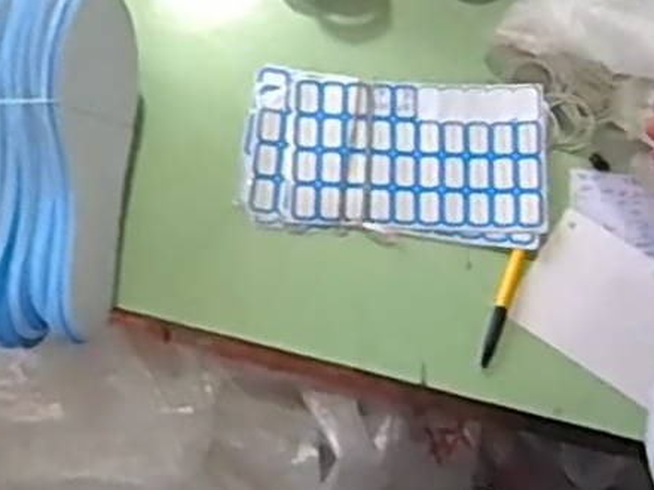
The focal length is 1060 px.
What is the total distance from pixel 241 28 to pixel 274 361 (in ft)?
0.884

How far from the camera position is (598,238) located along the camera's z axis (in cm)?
82.9

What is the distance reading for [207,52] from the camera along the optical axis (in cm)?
85.1

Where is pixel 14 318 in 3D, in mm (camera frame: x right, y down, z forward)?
(-219, 50, 741)

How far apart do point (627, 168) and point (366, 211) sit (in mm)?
209

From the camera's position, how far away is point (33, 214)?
29.31 inches

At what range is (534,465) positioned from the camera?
88.1 cm

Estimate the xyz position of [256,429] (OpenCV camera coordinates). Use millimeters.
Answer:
(-56, 142, 841)

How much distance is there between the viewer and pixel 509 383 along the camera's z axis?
2.640 ft

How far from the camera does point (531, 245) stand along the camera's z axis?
81.7cm

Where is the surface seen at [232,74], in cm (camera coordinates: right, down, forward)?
(-7.8, -14.1, 85.7)

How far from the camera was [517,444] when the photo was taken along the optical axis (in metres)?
0.880

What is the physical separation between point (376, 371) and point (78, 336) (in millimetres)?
223

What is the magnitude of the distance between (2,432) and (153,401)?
11.9 cm

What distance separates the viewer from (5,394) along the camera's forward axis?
0.827 m

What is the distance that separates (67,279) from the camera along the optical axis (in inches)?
29.09
